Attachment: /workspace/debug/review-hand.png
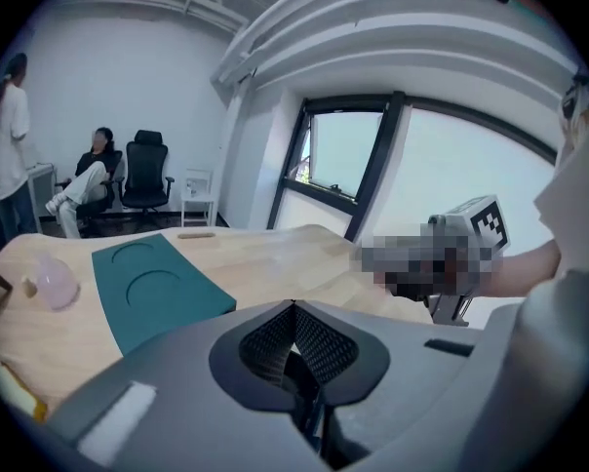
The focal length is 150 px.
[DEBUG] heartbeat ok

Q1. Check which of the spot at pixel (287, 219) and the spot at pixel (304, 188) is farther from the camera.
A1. the spot at pixel (287, 219)

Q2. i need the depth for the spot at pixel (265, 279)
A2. 35.3 centimetres

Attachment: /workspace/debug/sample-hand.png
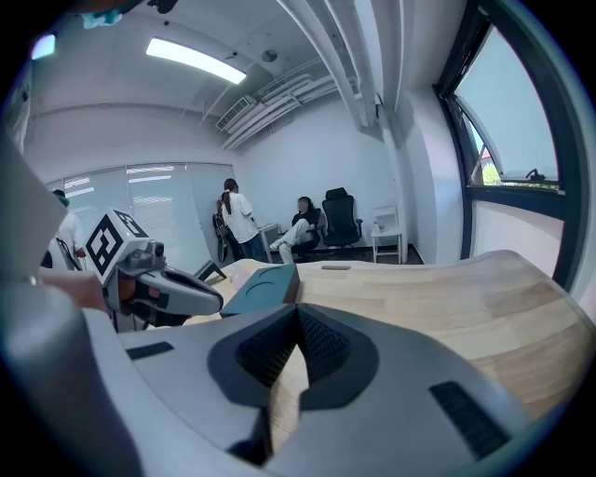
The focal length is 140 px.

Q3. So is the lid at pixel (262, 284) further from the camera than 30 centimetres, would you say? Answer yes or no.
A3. yes

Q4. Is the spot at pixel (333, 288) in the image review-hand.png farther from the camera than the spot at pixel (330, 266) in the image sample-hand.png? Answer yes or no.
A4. no

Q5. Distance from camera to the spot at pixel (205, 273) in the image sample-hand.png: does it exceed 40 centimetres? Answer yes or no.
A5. yes

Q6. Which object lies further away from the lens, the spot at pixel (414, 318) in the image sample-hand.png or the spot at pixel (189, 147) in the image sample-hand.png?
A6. the spot at pixel (189, 147) in the image sample-hand.png

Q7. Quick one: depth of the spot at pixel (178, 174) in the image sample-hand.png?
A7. 203.3 centimetres

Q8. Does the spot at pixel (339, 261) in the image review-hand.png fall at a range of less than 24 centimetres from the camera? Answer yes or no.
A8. no

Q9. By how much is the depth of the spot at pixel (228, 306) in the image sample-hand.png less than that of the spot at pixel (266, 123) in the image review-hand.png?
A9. 93.6 centimetres

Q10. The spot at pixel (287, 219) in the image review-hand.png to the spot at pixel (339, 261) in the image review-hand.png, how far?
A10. 113.9 centimetres

